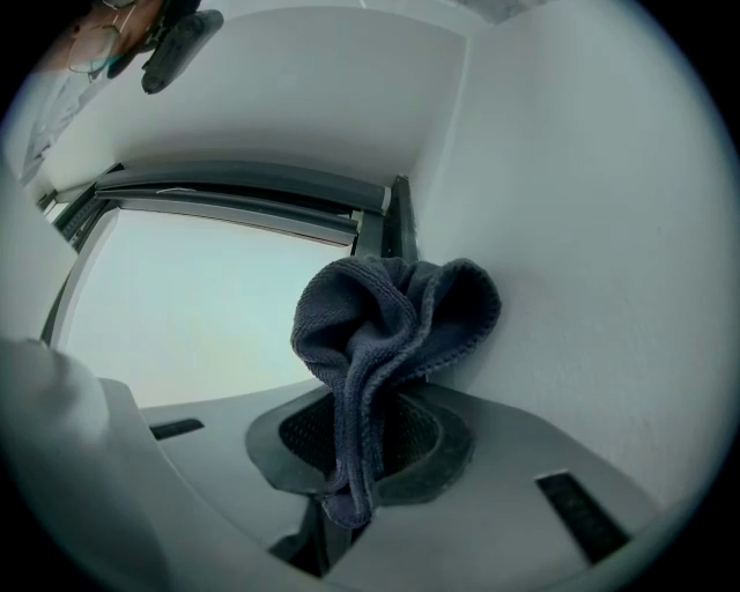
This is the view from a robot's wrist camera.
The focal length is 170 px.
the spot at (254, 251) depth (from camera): 29.1 centimeters.
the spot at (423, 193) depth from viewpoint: 20.8 centimeters.
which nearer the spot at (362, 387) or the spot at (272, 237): The spot at (362, 387).
